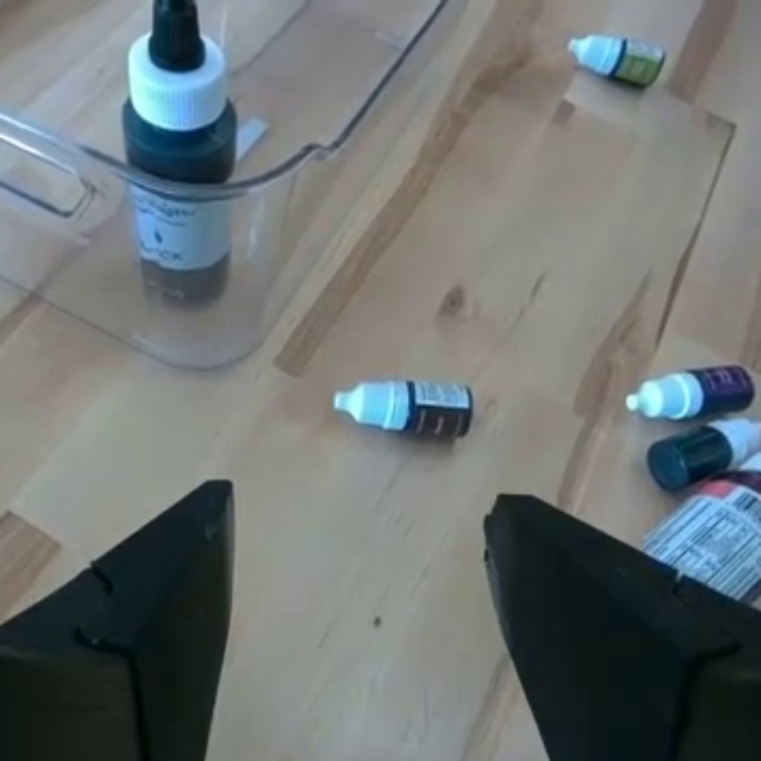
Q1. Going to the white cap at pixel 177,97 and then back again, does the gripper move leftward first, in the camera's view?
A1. yes

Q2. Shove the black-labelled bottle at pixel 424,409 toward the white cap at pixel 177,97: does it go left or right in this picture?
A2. left

